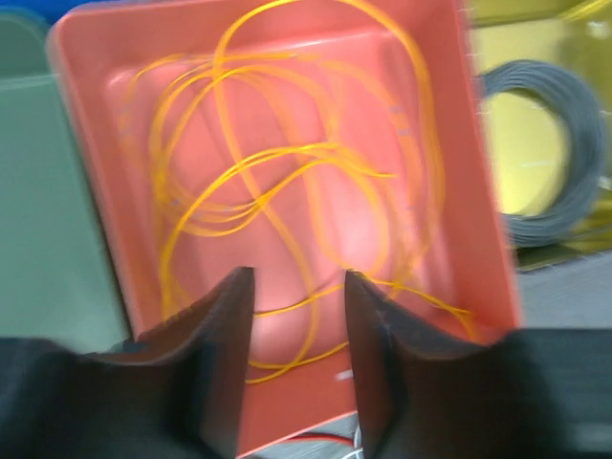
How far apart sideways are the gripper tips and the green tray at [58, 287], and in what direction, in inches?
left by 5.2 in
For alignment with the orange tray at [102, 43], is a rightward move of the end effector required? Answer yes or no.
no
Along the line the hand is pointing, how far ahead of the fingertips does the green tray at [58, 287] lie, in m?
roughly 0.026 m
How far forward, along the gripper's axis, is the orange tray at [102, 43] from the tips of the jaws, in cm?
roughly 9.0 cm
